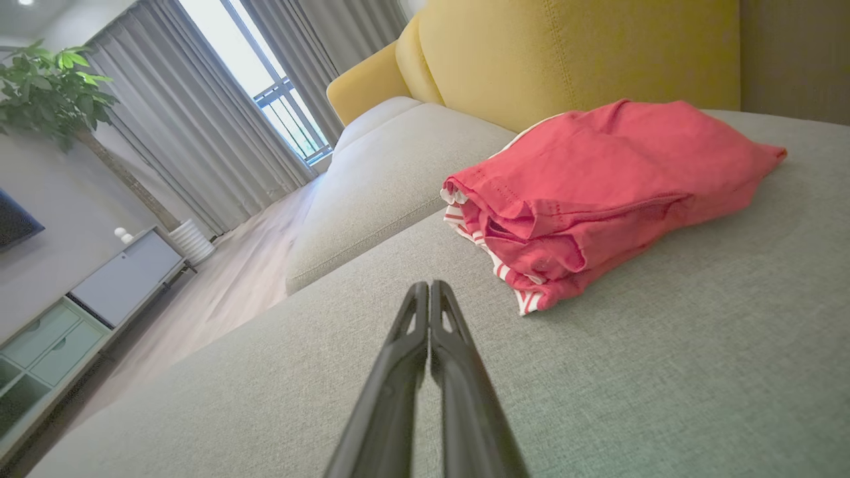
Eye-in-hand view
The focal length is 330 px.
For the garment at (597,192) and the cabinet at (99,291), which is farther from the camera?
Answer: the cabinet
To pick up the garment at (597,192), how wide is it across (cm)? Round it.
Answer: 17 cm
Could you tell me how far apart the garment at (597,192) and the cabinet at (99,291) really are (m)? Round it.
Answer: 2.74 m
